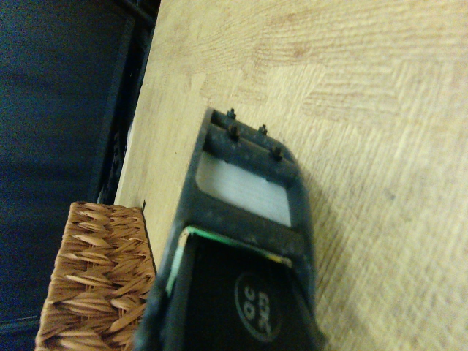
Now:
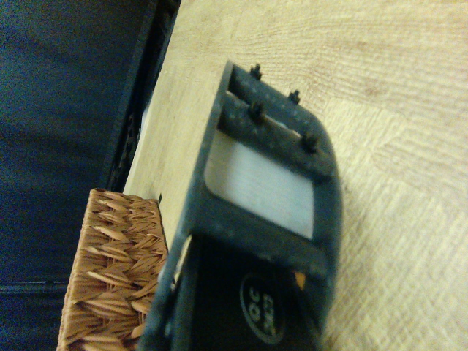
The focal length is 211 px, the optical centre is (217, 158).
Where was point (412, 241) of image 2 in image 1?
[336, 167]
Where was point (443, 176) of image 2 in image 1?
[355, 103]
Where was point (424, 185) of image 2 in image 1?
[341, 116]
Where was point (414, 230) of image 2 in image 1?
[337, 157]
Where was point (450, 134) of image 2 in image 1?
[358, 67]
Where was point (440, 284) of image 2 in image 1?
[363, 198]
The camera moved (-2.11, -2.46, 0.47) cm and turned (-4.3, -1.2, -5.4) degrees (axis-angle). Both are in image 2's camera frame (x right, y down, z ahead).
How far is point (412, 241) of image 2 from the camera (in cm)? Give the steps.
In image 1: (336, 167)
Lens distortion: too large to triangulate
Depth: about 6.5 cm
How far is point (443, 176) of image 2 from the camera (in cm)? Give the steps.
In image 1: (355, 103)
Lens distortion: too large to triangulate
Depth: about 6.3 cm
